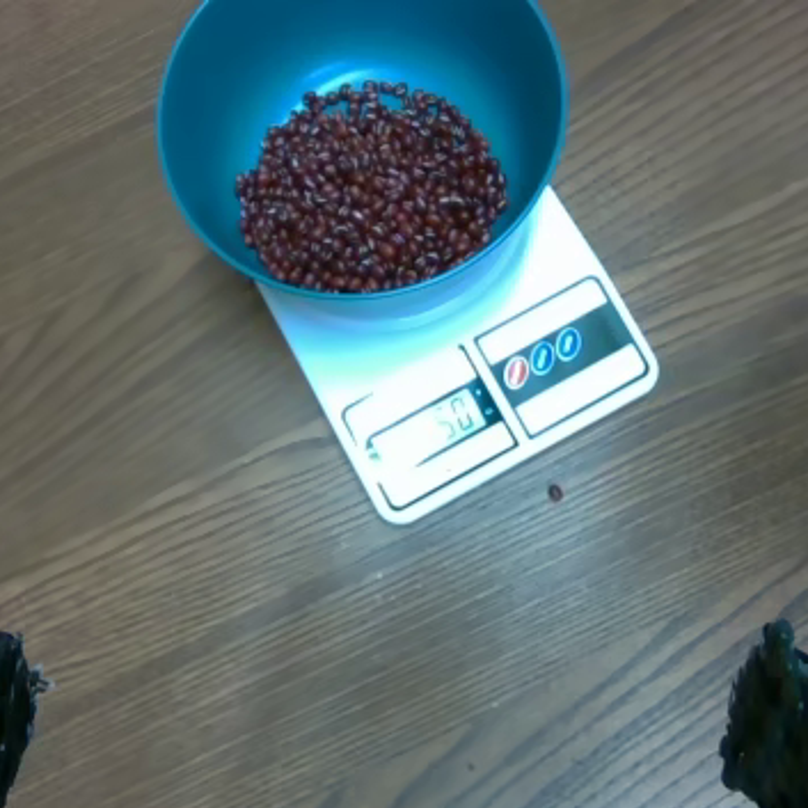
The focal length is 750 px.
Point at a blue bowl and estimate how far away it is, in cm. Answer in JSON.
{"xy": [266, 49], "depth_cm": 35.0}
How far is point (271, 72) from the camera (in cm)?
35.8
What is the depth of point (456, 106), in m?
0.364
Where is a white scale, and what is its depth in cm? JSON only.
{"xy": [465, 369], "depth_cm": 35.9}
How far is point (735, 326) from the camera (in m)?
0.375
